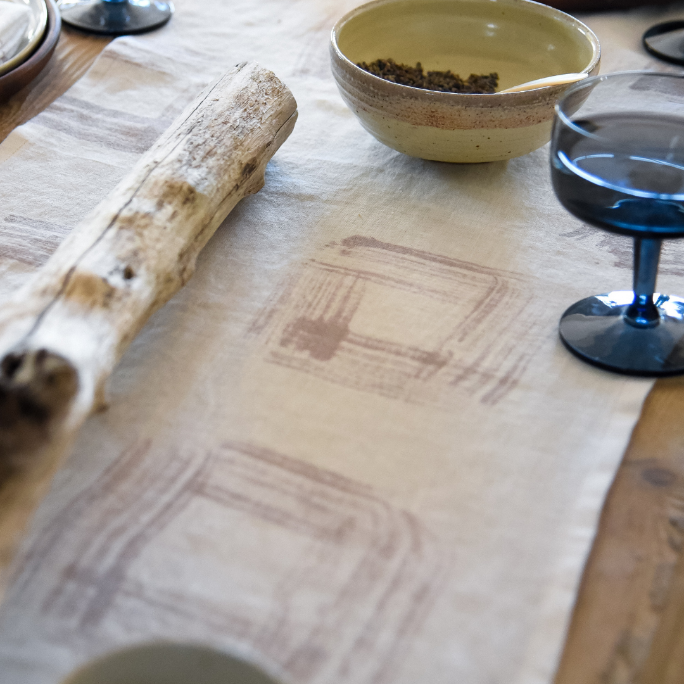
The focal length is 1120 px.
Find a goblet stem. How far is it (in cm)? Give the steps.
Position in the image: (644, 284)
Opposite edges: (641, 327), (648, 239)
Size in the image = sqrt((648 - 641)^2 + (327 - 239)^2) = 88 px
Actual size ≈ 3.9 cm
Depth = focal length * actual size / size in the image = 1120 * 3.9 / 88 = 49.6 cm
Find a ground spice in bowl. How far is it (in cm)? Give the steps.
Position in the image: (430, 77)
Opposite edges: (356, 65), (496, 87)
Size in the image = sqrt((496 - 356)^2 + (87 - 65)^2) = 142 px
Actual size ≈ 7.9 cm
Depth = focal length * actual size / size in the image = 1120 * 7.9 / 142 = 62.3 cm
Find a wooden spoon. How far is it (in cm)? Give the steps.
Position in the image: (546, 82)
Opposite edges: (497, 92), (588, 75)
Size in the image = sqrt((588 - 497)^2 + (92 - 75)^2) = 93 px
Actual size ≈ 4.8 cm
Depth = focal length * actual size / size in the image = 1120 * 4.8 / 93 = 57.8 cm
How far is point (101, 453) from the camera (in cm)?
45.8
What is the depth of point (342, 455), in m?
0.460
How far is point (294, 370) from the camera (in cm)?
49.3
